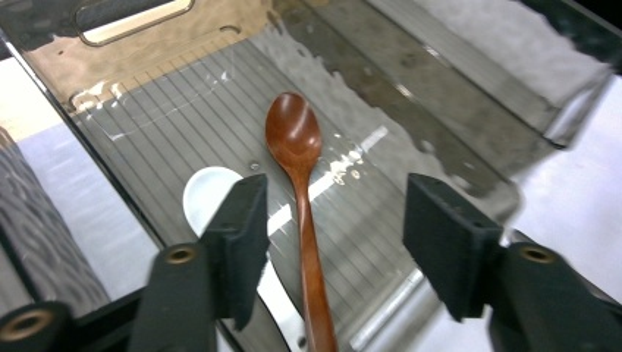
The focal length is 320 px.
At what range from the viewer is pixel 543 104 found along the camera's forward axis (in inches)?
12.24

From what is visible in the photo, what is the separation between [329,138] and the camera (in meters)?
0.251

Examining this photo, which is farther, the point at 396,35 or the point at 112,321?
the point at 396,35

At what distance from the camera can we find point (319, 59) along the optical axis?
27.8cm

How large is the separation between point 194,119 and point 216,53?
7.1 centimetres

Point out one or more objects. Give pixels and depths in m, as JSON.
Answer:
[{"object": "white spoon", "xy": [206, 192], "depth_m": 0.193}, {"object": "brown wooden spoon", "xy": [294, 140], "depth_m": 0.220}]

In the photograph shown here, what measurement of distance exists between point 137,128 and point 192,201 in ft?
0.275

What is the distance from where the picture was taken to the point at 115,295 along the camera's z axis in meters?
0.181

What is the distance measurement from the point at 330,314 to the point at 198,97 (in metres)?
0.185

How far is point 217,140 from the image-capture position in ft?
0.770

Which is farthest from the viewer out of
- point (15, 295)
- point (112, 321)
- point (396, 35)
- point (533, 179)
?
point (396, 35)

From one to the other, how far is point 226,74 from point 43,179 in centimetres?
14.7

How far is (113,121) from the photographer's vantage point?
22.8 cm

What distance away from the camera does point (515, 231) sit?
24.3cm

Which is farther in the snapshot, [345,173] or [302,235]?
[345,173]

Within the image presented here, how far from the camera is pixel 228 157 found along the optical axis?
0.229 m

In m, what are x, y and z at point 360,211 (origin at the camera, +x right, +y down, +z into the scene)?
(0.035, 0.025, 0.228)

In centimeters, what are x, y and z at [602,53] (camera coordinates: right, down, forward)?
(24.2, -10.2, 26.3)
